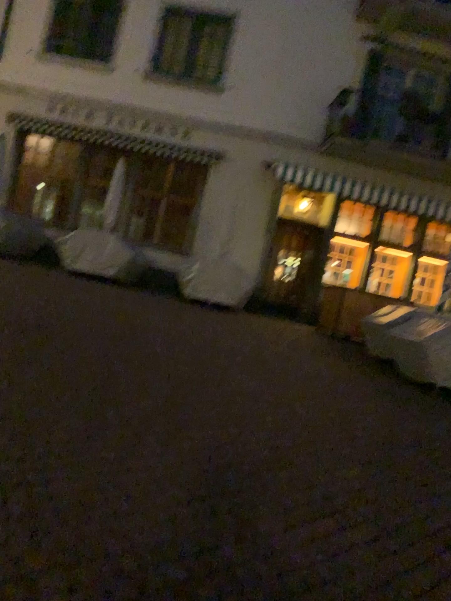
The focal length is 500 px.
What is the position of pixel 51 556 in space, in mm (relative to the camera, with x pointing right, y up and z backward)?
(-632, -959, -1827)

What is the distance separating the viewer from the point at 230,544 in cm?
211

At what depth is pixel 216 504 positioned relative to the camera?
2428mm

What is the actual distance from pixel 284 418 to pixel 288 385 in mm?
771

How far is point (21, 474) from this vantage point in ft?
7.43

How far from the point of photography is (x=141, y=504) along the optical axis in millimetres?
2285

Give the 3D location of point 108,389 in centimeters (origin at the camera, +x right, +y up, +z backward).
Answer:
(-80, -66, -344)

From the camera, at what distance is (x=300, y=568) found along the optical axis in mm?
2098

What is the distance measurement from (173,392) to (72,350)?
2.82 feet

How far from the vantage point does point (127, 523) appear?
2137 millimetres

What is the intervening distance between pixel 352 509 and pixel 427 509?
45 centimetres

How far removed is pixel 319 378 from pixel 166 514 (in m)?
2.91

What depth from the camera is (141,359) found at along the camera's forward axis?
4.17 m

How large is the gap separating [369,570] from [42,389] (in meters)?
2.12

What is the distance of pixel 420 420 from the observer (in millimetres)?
4332

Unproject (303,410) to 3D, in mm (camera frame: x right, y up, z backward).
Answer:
(618, -923, -3947)

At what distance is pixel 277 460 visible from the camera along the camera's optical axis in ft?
10.3
